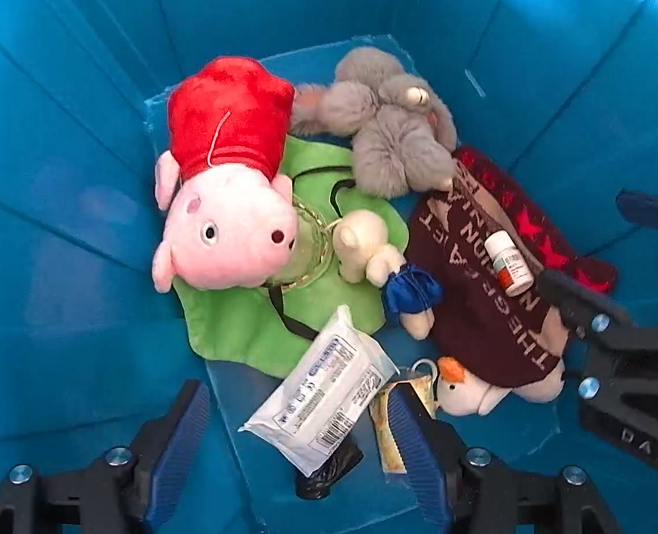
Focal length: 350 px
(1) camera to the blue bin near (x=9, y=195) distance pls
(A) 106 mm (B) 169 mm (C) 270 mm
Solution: (A) 106 mm
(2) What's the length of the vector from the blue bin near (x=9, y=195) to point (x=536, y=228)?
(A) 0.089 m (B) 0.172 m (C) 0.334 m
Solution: (C) 0.334 m
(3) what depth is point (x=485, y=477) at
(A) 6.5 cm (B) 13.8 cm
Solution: (A) 6.5 cm
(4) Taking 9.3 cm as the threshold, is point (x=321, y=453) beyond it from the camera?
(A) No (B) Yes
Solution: (B) Yes
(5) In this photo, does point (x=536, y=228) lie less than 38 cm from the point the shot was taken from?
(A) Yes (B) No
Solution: (A) Yes
